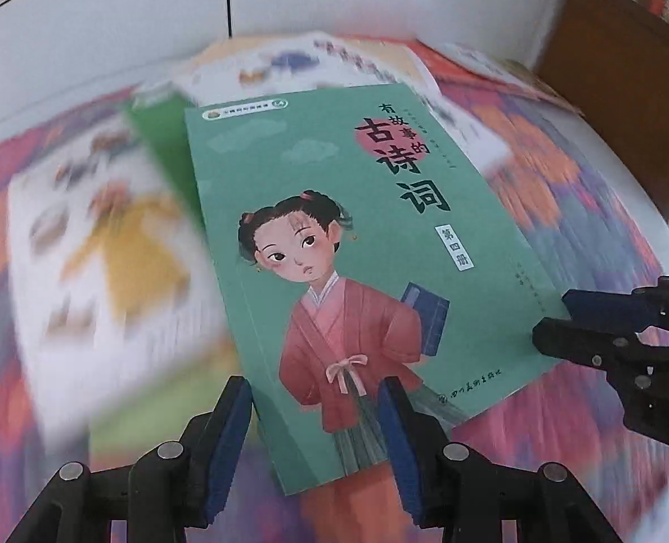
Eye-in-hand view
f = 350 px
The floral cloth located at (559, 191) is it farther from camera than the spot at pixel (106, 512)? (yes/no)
yes
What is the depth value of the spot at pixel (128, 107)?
About 23.0 cm from the camera.
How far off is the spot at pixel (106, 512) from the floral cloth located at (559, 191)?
About 34.9 cm apart.
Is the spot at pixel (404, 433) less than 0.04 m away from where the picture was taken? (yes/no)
no
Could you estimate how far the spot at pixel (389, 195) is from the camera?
Somewhere near 17.8 cm.
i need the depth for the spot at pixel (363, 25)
I'd say 39.5 cm.
